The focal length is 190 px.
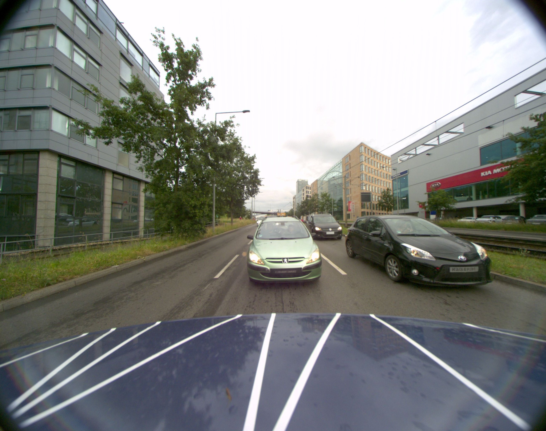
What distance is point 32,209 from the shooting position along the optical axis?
51.5ft

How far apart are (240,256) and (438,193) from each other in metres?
33.9

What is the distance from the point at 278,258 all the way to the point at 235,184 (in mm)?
22424

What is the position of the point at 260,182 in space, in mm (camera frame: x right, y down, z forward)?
(-1957, -5008, 27080)

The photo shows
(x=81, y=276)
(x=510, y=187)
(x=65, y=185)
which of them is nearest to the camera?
(x=81, y=276)

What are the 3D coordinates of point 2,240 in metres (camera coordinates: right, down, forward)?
(-22.04, 1.87, 15.57)

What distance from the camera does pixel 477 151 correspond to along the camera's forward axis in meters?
32.2

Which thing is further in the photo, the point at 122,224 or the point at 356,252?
the point at 122,224

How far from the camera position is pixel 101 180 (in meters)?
19.8

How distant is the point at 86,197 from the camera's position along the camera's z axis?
716 inches

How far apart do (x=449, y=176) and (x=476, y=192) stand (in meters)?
10.8

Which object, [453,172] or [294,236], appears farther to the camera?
[453,172]

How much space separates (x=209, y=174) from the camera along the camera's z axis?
450 inches

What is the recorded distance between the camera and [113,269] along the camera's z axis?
5.92m

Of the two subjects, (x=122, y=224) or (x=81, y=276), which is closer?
(x=81, y=276)

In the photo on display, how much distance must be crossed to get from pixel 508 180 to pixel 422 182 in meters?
29.7

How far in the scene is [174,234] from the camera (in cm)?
1073

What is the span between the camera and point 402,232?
17.9ft

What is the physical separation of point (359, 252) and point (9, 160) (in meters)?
26.5

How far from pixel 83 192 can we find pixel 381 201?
46.4 metres

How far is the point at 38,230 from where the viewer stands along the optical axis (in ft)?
49.1

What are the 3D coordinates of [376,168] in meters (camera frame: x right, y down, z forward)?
(40.40, -19.62, 75.77)

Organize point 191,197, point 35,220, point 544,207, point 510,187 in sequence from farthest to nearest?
point 544,207, point 510,187, point 35,220, point 191,197
